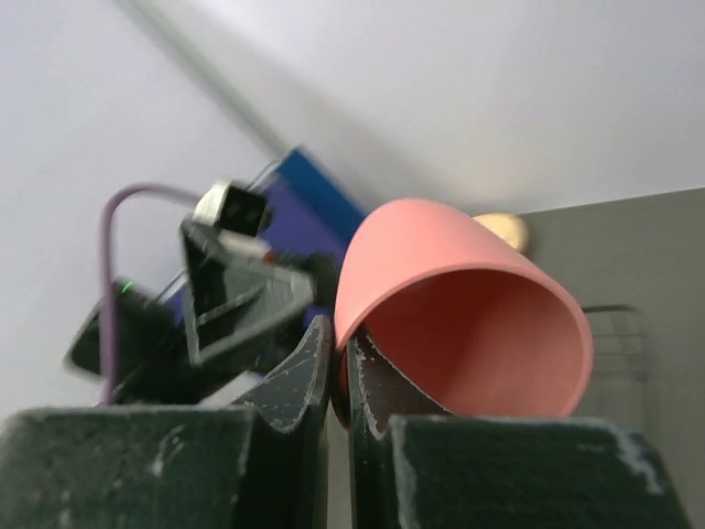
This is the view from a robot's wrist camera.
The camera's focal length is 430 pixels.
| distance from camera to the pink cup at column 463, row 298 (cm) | 19.0 |
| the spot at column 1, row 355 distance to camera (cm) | 64.3 |
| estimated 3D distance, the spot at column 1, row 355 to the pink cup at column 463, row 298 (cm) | 74.4 |
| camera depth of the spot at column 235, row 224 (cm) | 34.6 |
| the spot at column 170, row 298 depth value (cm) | 69.7 |
